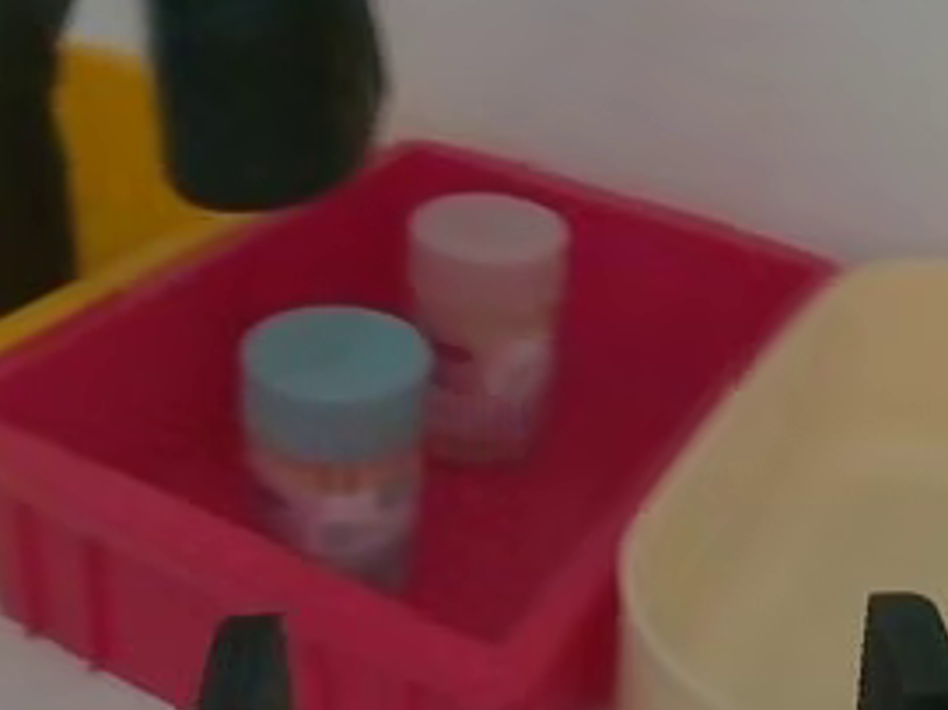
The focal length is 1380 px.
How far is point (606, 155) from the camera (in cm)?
55.4
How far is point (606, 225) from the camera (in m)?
0.505
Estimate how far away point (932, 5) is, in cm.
46.8
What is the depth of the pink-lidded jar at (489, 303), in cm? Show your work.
Real span ≈ 8.8 cm
Opposite edges: (489, 194), (489, 459)
Span in the image = 459 − 194 = 265 px
Distance = focal length × real span / span in the image = 1380 × 8.8 / 265 = 45.8 cm
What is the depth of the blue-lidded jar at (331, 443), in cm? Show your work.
Real span ≈ 4.6 cm
Opposite edges: (248, 435), (418, 452)
Span in the image = √((418 − 248)² + (452 − 435)²) = 171 px
Distance = focal length × real span / span in the image = 1380 × 4.6 / 171 = 37.1 cm
